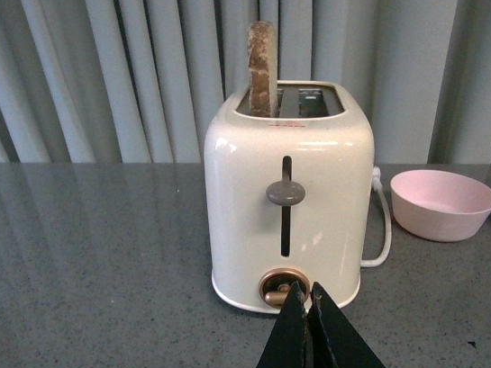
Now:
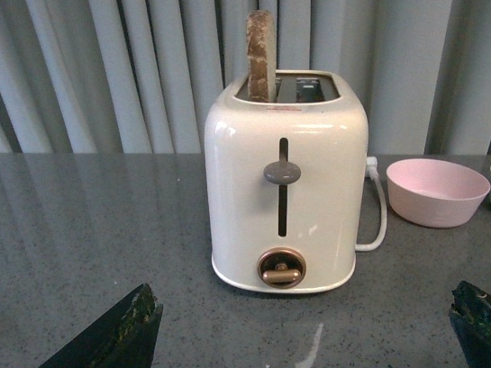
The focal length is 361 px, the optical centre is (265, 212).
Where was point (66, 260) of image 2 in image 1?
[61, 277]
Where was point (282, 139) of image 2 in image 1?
[285, 158]
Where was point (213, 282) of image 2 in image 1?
[213, 300]
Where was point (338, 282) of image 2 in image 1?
[342, 302]
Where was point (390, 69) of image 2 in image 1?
[393, 78]
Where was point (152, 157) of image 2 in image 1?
[151, 167]
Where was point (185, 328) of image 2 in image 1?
[184, 352]
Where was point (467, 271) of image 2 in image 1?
[475, 288]
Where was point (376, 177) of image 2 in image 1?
[379, 188]
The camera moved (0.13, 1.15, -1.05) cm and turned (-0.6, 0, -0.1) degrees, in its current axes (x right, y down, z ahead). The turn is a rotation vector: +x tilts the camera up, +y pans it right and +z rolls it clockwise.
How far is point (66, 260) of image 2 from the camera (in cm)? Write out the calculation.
In image 1: (61, 277)
Lens distortion: small
With the camera's turn undone = (61, 277) rotated by (0.6, 0, 0.1) degrees = (61, 273)
Parallax in y = 273 − 260 = 13 px
Pixels from centre = 273 − 212 = 61 px
Depth = (focal length × move down − pixels from centre × move ahead) ÷ parallax = (361 × 1.15 − 61 × (-1.05)) ÷ 13 = (415.15 − (-64.05)) ÷ 13 = 479.2 ÷ 13 = 36.9 cm
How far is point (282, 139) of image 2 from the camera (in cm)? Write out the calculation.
In image 1: (285, 158)
Lens distortion: small
With the camera's turn undone = (285, 158) rotated by (0.6, 0, 0.1) degrees = (285, 154)
Parallax in y = 154 − 139 = 15 px
Pixels from centre = 154 − 212 = -58 px
Depth = (focal length × move down − pixels from centre × move ahead) ÷ parallax = (361 × 1.15 − (-58) × (-1.05)) ÷ 15 = (415.15 − 60.9) ÷ 15 = 354.25 ÷ 15 = 23.6 cm
